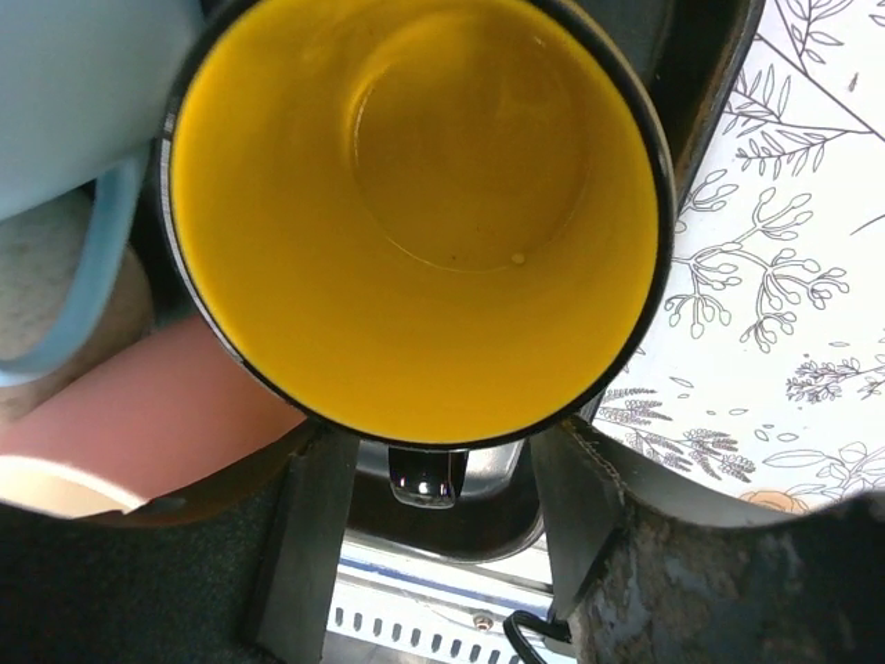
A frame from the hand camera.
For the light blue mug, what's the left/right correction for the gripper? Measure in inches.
3.1 in to the left
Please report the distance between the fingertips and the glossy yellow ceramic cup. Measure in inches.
approx. 2.5 in
